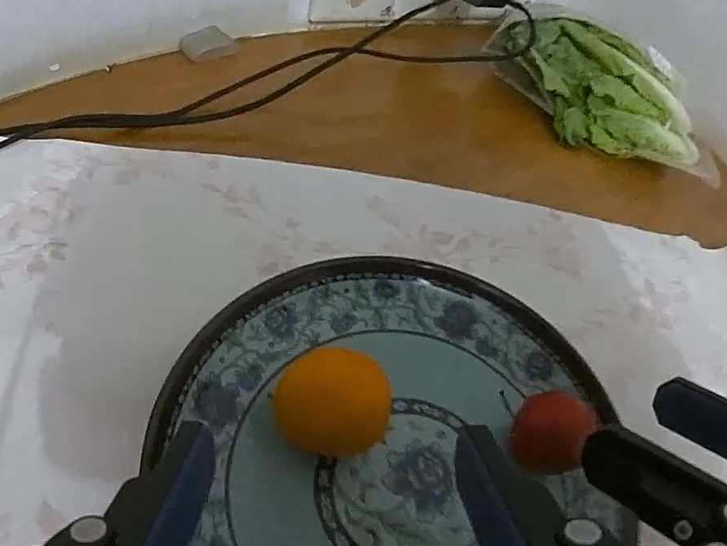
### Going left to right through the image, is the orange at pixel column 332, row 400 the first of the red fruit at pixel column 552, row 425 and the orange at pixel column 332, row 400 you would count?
Yes

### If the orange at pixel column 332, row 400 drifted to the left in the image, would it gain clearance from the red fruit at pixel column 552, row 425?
Yes

